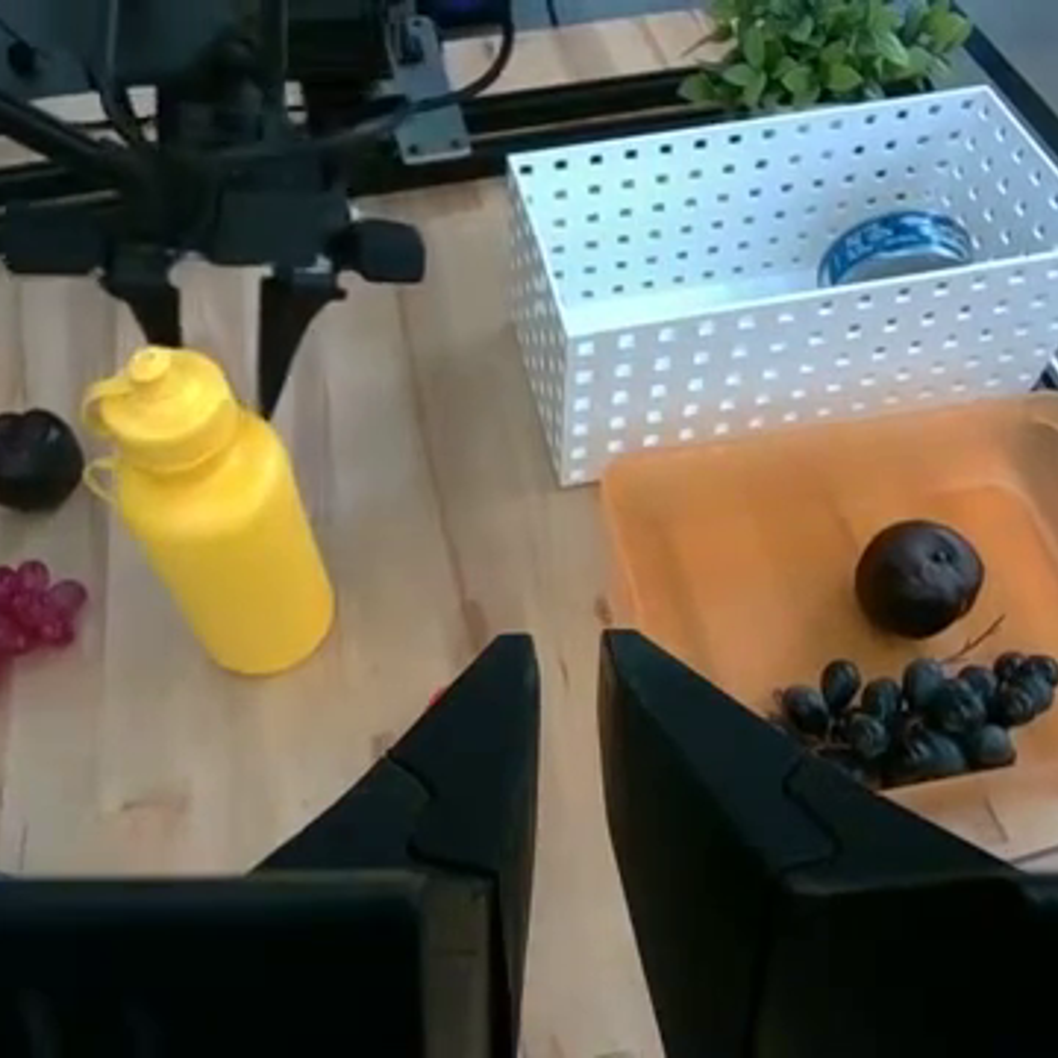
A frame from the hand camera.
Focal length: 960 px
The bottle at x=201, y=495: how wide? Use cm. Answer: 6.8 cm
